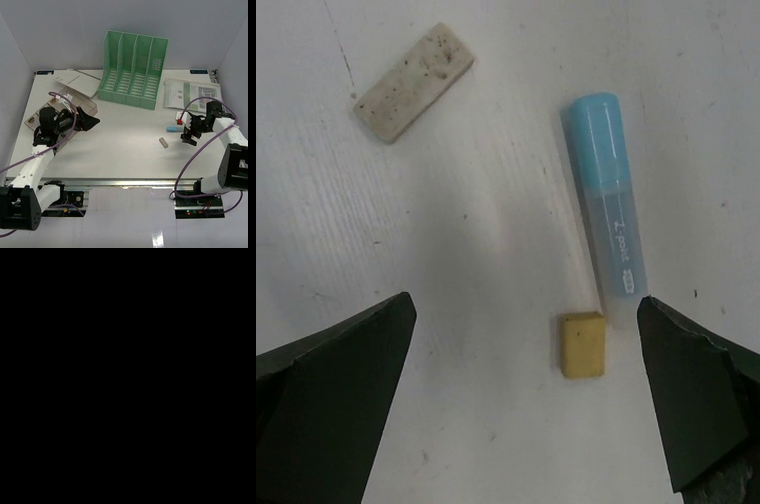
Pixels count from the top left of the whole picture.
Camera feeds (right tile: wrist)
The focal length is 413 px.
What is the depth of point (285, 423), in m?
0.076
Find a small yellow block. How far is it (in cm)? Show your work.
Position in the image: (583, 342)
Opposite edges: (582, 312), (583, 378)
Apparent size = sqrt((583 - 582)**2 + (378 - 312)**2) = 66 px
Physical size ~ 3.5 cm
Distance from the camera = focal length * physical size / apparent size = 413 * 3.5 / 66 = 21.9 cm
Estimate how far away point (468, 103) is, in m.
0.191
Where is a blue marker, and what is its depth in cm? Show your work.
Position in the image: (607, 205)
Opposite edges: (591, 95), (630, 324)
Apparent size = sqrt((630 - 591)**2 + (324 - 95)**2) = 232 px
Physical size ~ 12.1 cm
Distance from the camera = focal length * physical size / apparent size = 413 * 12.1 / 232 = 21.5 cm
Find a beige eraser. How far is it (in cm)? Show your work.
Position in the image: (412, 83)
Opposite edges: (369, 128), (459, 38)
Apparent size = sqrt((459 - 369)**2 + (128 - 38)**2) = 127 px
Physical size ~ 5.5 cm
Distance from the camera = focal length * physical size / apparent size = 413 * 5.5 / 127 = 17.9 cm
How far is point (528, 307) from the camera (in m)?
0.216
